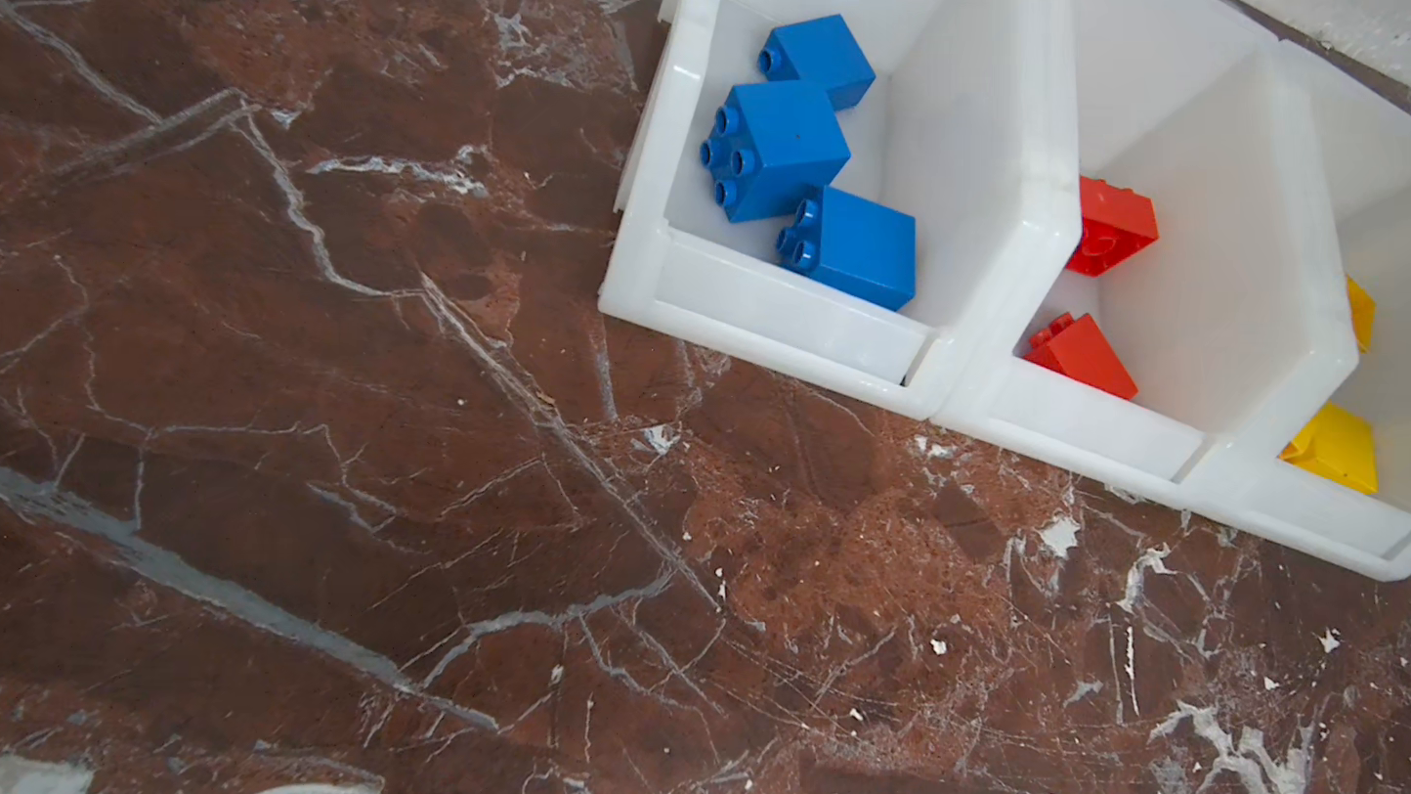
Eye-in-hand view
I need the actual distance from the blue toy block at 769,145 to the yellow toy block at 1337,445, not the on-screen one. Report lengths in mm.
281 millimeters

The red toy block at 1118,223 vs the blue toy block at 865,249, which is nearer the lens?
The blue toy block

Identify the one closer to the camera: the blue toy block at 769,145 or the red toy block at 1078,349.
The blue toy block

